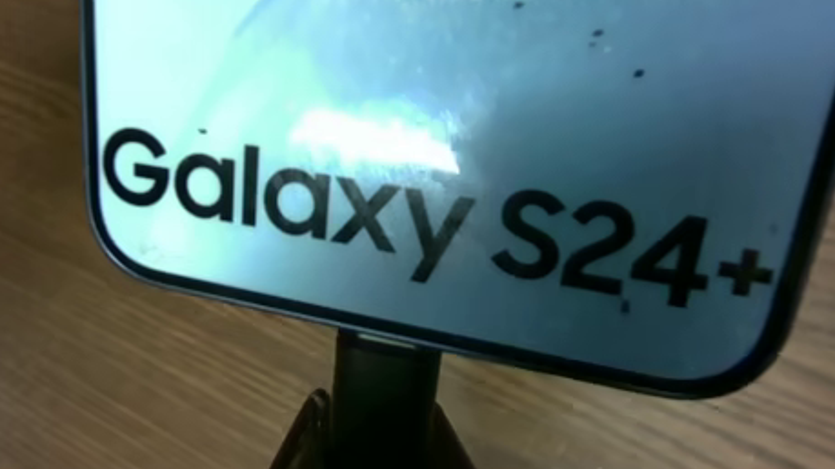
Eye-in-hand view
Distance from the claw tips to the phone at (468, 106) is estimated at 60 mm.
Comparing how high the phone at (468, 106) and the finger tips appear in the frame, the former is higher.
